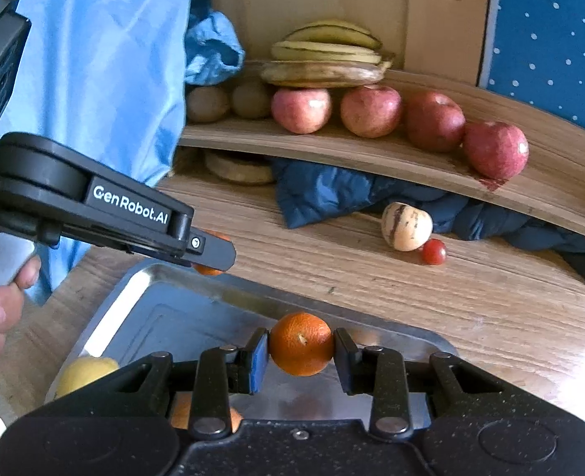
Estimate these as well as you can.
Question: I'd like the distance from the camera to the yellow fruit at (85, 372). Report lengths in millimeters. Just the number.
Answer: 159

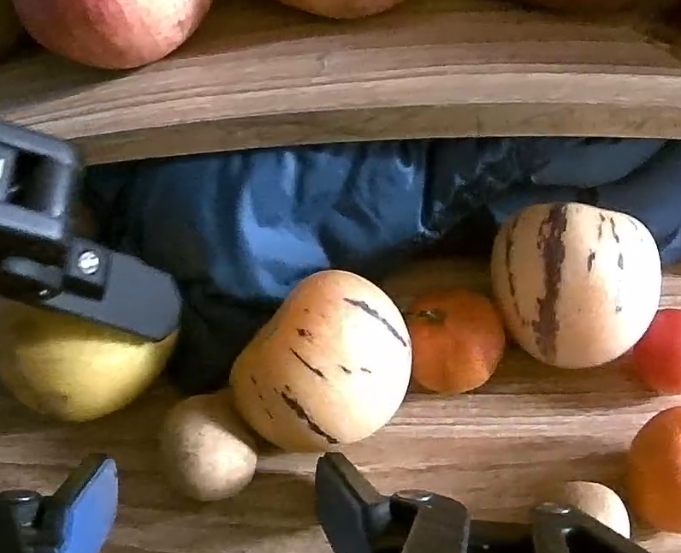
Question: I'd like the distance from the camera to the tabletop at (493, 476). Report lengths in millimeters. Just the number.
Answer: 162

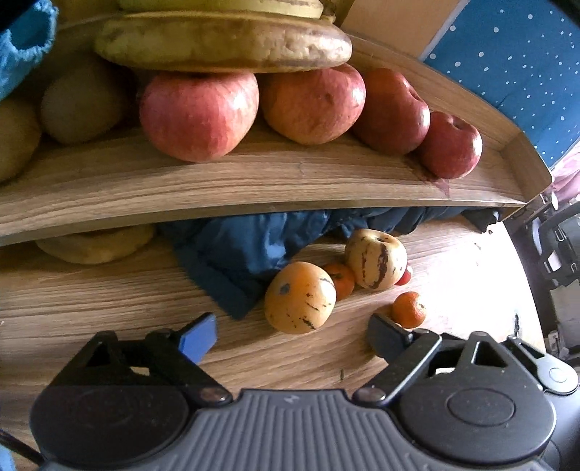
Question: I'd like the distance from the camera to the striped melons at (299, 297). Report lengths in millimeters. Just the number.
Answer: 155

